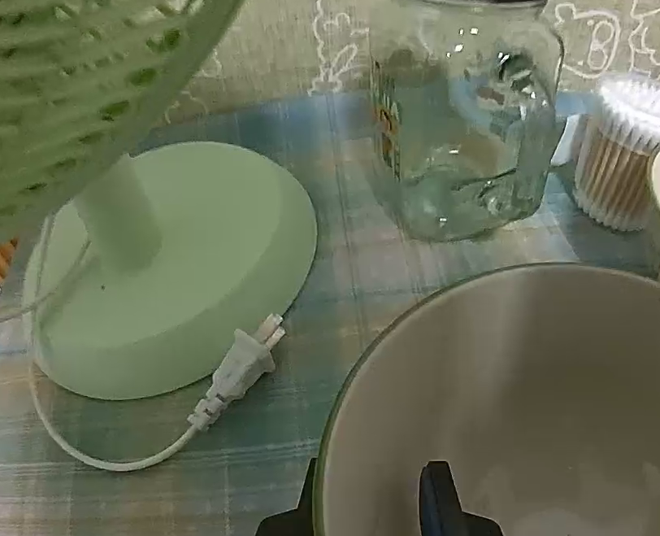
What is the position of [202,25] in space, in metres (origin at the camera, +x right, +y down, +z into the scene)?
(-0.030, -0.058, 0.105)

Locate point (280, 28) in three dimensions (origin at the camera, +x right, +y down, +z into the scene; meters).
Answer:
(-0.034, -0.154, 0.293)

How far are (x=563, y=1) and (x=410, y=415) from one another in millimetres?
303

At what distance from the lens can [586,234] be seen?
0.804ft

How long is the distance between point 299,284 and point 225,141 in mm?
133

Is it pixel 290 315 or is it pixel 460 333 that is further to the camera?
pixel 290 315

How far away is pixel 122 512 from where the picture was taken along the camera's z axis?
17.3 cm

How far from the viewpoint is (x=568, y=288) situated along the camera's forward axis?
0.124 metres

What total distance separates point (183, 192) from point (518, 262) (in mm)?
179

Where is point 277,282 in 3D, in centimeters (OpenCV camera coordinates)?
(-2.4, 0.6, 22.8)

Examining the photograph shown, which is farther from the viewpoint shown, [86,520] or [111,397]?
[111,397]

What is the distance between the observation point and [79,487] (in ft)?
0.594

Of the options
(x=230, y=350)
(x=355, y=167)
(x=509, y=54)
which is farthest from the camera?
(x=355, y=167)

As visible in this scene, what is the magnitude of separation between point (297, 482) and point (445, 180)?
0.142m

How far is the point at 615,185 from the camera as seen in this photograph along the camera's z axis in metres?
0.229

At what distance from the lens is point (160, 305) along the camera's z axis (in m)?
0.216

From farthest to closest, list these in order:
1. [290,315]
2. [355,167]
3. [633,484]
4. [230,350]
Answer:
[355,167] → [290,315] → [230,350] → [633,484]

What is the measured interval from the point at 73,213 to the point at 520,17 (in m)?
0.245

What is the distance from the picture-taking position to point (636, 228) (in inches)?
9.47

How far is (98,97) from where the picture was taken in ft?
0.325

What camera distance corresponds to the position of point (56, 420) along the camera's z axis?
7.96 inches

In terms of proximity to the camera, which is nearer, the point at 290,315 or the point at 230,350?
the point at 230,350

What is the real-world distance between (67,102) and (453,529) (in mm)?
114
